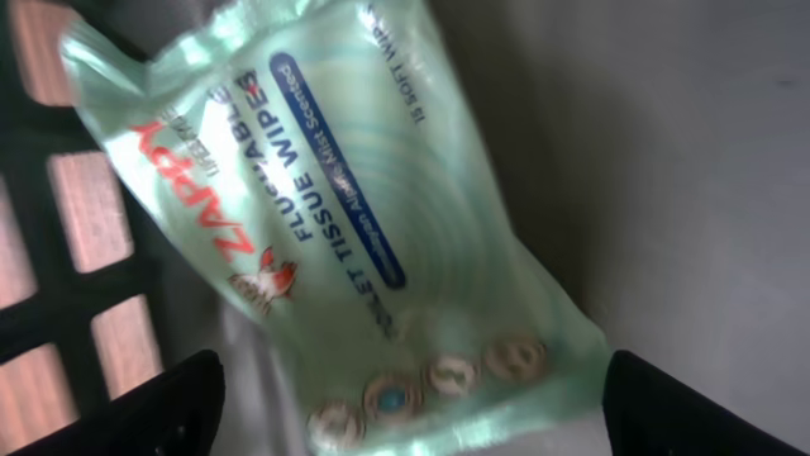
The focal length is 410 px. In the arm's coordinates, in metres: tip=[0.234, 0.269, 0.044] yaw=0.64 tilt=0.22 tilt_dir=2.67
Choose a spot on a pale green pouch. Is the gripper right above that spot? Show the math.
Pale green pouch: at (287, 137)
Where the gripper would land: (401, 375)
Offset right in the picture ~ -0.021 m
Offset up in the picture ~ 0.053 m
Picture right, in the arm's axes = (cos(yaw), sin(yaw)) = (cos(0.64), sin(0.64)) = (0.802, 0.597)
Picture up, in the arm's axes = (-sin(yaw), cos(yaw)) = (-0.597, 0.802)
Move = offset right * picture right + offset up * picture up = -0.021 * (0.802, 0.597) + 0.053 * (-0.597, 0.802) = (-0.048, 0.030) m
Target = tip + move = (0.234, 0.269) + (-0.048, 0.030) = (0.186, 0.299) m
Distance to move = sqrt((-0.048)**2 + 0.030**2) = 0.057 m
Lined up (within 0.02 m)? 0.057 >= 0.02, so no
